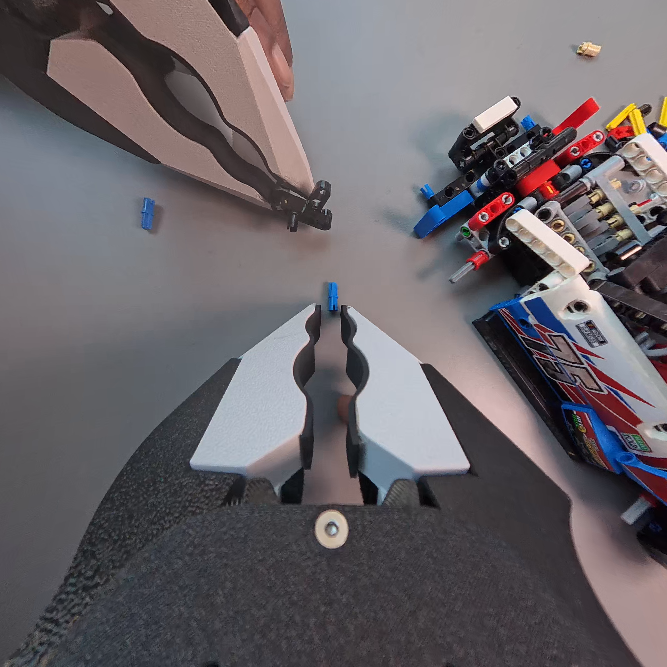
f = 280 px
Prompt: I'm trying to tell which is farther from the camera, the spot at 633,71 or the spot at 428,496. Reply in plain English.
Response: The spot at 633,71 is more distant.

Prompt: Say how far the spot at 428,496 is from the spot at 633,71. A rough figure will do. Reply in plain English.
Response: It comes to 30 cm.

Prompt: Distance from the spot at 315,356 to the spot at 665,342? A rough figure will do. Reply in plain English.
Response: Just about 15 cm.

Prompt: What is the distance between the camera and the spot at 665,342? A rough figure will do. Reply in plain English.
Response: 12 cm.

Prompt: Which is at less depth: the spot at 130,303 or the spot at 422,97? Reply in plain English.
Response: The spot at 130,303 is closer to the camera.

